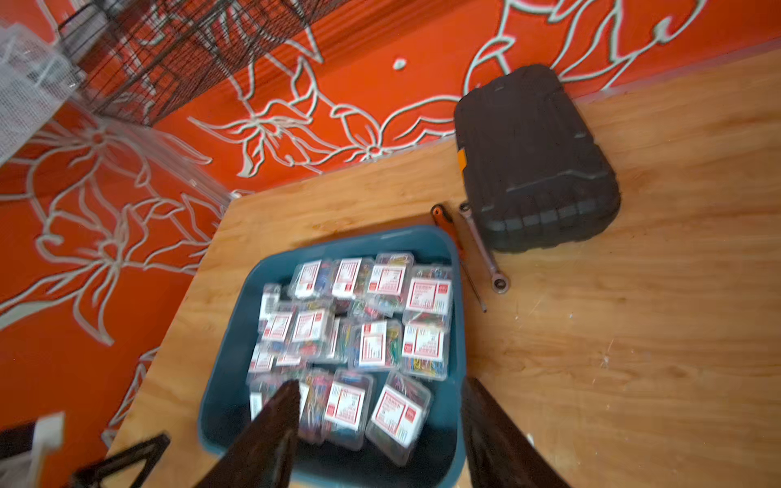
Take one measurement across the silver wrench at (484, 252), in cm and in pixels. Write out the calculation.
Real size ≈ 13.7 cm
Endpoints: (460, 204), (505, 292)
Size in the image = √((505 - 460)² + (292 - 204)²) = 99 px
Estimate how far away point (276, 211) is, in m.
0.65
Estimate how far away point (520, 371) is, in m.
0.28
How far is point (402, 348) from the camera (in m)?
0.32
